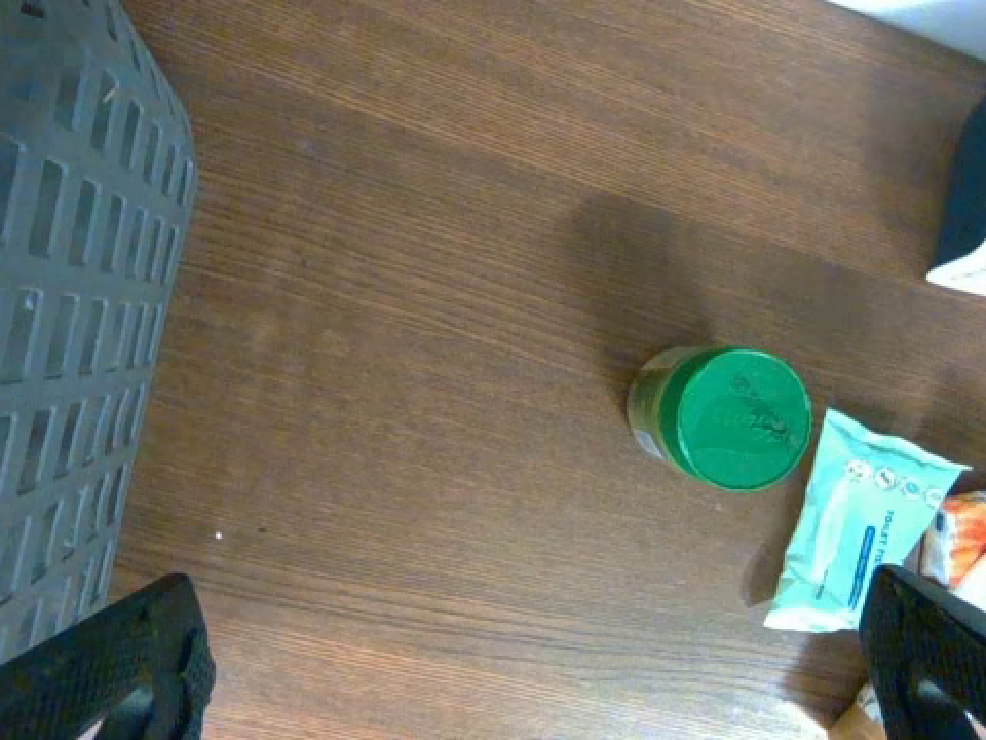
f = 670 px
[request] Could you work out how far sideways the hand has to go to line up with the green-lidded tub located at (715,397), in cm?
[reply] 7.9 cm to the right
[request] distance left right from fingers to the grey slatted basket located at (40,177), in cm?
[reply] 13.8 cm to the left
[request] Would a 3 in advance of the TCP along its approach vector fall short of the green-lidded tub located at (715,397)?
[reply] Yes
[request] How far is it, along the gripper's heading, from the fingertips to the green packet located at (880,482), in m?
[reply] About 0.239 m
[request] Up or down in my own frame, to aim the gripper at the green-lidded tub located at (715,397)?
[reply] Down
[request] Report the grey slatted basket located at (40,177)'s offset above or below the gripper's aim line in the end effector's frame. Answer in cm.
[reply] 4.0 cm up
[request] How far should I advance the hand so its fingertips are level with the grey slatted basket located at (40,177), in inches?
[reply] About 4.6 in
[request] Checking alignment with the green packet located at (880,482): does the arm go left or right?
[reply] Right
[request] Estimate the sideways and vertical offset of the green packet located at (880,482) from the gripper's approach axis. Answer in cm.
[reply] 19.3 cm to the right / 14.9 cm down
